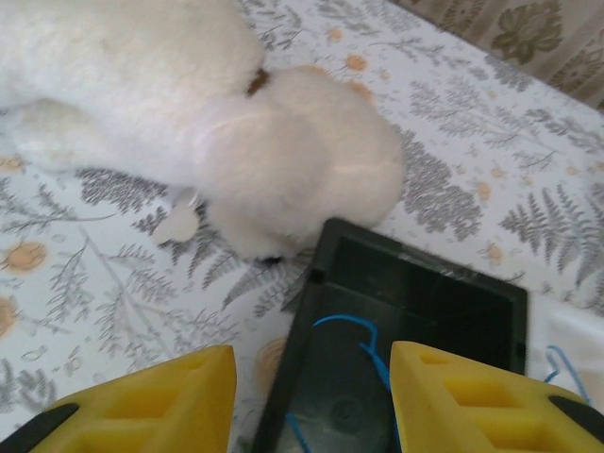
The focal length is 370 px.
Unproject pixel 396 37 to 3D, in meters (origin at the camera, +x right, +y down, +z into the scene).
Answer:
(0.094, -0.194, 0.373)

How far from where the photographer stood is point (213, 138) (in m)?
0.160

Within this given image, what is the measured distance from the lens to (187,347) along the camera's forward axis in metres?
0.224

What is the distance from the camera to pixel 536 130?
1.201 feet

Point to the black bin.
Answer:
(316, 312)

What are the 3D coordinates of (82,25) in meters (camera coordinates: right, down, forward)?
(-0.096, -0.088, 0.157)

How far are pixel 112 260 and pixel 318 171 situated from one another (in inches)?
5.92

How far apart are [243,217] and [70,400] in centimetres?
14.3

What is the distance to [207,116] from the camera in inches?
6.51

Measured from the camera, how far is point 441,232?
0.295 meters

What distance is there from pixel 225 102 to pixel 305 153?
4.4 cm

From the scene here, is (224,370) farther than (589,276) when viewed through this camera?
No

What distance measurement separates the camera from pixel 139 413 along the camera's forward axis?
7.3cm

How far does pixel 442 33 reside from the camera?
39.1 cm

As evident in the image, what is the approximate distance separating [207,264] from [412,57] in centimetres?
28.8

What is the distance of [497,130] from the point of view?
35.4 centimetres

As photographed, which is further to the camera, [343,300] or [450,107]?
[450,107]

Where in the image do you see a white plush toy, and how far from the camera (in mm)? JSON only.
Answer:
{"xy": [190, 105], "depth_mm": 172}

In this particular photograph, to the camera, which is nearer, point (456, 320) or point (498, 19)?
point (456, 320)
